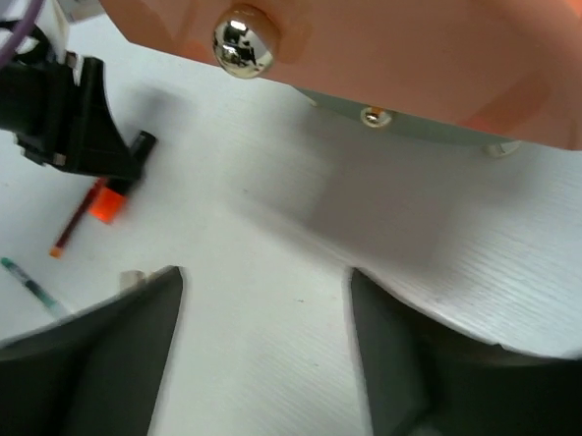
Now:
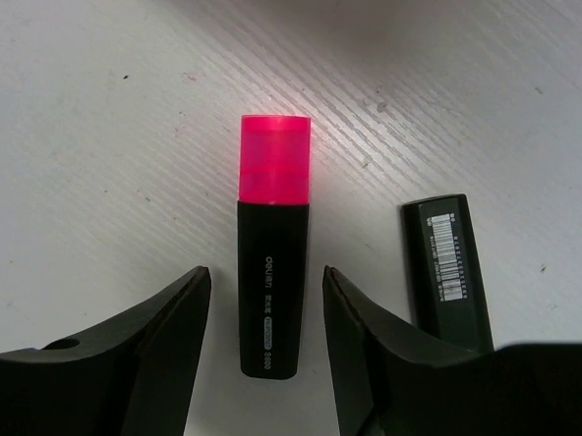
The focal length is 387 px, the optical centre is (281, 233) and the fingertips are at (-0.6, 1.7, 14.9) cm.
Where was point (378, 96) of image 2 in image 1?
[435, 295]
